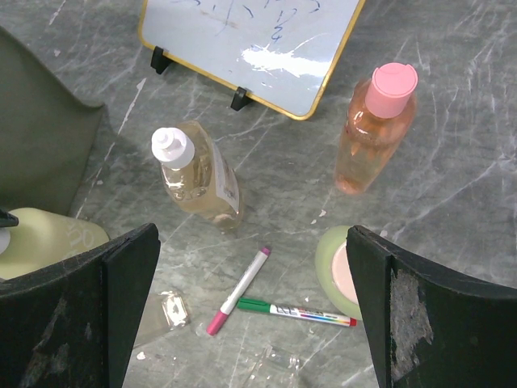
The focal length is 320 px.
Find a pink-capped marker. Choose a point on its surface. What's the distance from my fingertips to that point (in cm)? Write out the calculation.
Where the fingertips would meet: at (257, 227), depth ≈ 14.9 cm
Pink-capped marker: at (240, 292), depth ≈ 38.6 cm
Ahead = object depth − fingertip depth = 38.6 − 14.9 = 23.7 cm
Right of the fingertips ≈ -2.6 cm
Down from the fingertips ≈ 10.5 cm
Straight-line distance = √(ahead² + right² + down²) = √(23.7² + (-2.6)² + 10.5²) = 26.1 cm
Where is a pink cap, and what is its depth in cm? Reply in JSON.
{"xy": [392, 86], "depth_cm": 21.9}
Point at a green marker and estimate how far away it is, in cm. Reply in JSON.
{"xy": [295, 310], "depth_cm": 37.2}
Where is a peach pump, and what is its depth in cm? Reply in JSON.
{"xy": [339, 271], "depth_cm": 21.2}
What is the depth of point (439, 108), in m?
0.42
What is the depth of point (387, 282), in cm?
10.5
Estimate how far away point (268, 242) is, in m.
0.41
